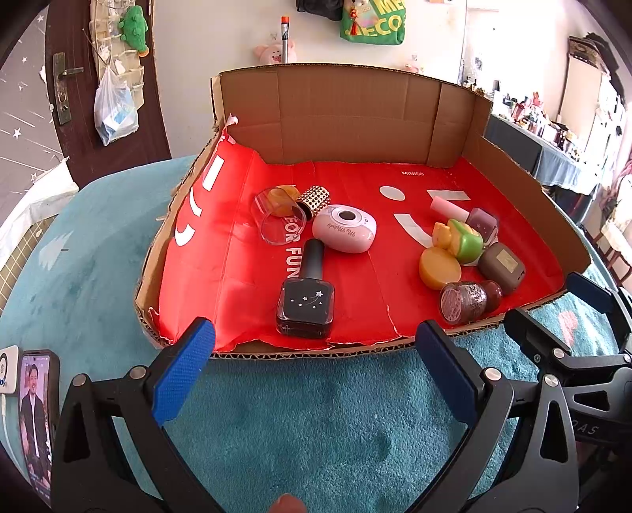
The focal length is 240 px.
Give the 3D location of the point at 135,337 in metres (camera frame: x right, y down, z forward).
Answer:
(-0.136, 0.065, 0.140)

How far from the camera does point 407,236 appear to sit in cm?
21.9

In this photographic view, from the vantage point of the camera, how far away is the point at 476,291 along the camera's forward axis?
0.145 metres

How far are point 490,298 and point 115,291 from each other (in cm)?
31.7

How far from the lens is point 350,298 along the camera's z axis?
0.171 meters

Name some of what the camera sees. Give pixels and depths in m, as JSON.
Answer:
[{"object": "black nail polish bottle", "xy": [306, 304], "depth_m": 0.145}]

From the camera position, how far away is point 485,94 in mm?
1033

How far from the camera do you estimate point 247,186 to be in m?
0.242

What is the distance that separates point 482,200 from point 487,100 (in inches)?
5.85

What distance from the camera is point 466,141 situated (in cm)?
29.9

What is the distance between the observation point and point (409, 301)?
0.169 m

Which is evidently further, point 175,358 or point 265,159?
point 265,159

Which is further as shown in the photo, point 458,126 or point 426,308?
point 458,126

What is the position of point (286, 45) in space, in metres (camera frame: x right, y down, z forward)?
(-0.129, -0.957, 0.822)

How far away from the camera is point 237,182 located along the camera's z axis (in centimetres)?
23.6

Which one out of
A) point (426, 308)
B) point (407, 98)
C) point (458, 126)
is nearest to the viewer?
point (426, 308)

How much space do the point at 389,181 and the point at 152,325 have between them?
0.962 ft

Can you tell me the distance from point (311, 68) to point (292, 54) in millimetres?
998
